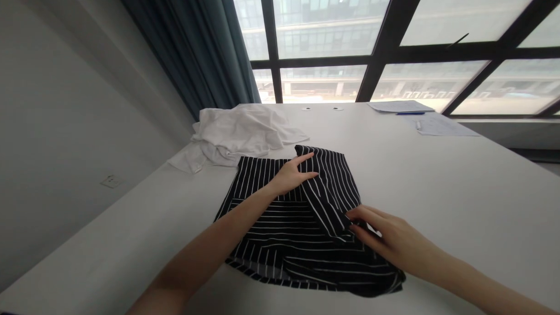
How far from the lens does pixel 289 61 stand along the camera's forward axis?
1136 millimetres

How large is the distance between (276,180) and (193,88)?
1.433m

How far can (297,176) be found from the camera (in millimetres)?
279

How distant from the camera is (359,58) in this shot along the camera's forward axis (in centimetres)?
106.2

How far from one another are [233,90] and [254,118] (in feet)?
2.962

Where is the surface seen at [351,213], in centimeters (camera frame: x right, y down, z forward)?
(11.1, 11.5, 21.6)

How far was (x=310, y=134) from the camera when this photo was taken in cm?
63.9

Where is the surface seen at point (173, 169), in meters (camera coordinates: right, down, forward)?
(-0.365, 0.053, 0.514)

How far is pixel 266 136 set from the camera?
0.582 m

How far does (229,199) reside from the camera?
0.382 metres

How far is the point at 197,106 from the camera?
4.308ft

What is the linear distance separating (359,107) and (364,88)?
1.802ft

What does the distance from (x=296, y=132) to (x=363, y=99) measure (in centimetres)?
106.6

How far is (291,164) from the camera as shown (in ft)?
0.980

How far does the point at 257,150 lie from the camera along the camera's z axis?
0.535 meters

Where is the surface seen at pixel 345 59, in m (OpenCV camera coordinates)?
(0.501, -1.003, 1.055)

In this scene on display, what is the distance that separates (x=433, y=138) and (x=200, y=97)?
161.5 cm

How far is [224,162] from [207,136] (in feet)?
0.443
